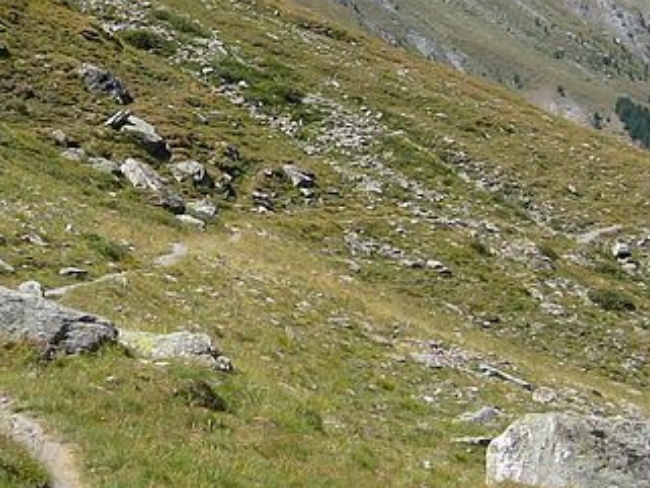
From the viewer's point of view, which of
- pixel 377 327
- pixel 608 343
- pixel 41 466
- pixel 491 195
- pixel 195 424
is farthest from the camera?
pixel 491 195

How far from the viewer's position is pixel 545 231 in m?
50.1

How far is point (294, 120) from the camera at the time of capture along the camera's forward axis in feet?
175

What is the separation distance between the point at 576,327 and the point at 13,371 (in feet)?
87.2

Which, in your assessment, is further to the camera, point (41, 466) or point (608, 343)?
point (608, 343)

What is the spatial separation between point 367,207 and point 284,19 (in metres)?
33.9

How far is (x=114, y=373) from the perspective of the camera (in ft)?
67.3

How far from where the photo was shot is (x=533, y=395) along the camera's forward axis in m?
30.9

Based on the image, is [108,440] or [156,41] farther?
[156,41]

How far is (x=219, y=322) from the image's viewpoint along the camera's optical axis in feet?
93.2

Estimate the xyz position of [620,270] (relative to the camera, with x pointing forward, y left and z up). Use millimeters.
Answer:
(48241, -12661, -967)

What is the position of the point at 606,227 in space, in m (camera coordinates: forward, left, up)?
(52.48, -13.19, 0.94)

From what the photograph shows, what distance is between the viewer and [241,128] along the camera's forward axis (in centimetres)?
4949

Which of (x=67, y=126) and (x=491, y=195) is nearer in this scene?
(x=67, y=126)

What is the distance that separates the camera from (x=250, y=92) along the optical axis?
54.1 m

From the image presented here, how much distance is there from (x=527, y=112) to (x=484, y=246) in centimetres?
2991

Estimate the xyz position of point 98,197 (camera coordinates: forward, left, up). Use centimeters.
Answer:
(3732, 800, 167)

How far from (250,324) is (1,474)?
13926 mm

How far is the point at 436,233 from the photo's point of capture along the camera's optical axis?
149 feet

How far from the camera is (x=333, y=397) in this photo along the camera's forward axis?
25027 mm

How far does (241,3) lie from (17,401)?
60.4 m

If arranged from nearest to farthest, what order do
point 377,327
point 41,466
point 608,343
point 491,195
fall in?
point 41,466, point 377,327, point 608,343, point 491,195

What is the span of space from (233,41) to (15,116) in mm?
22436
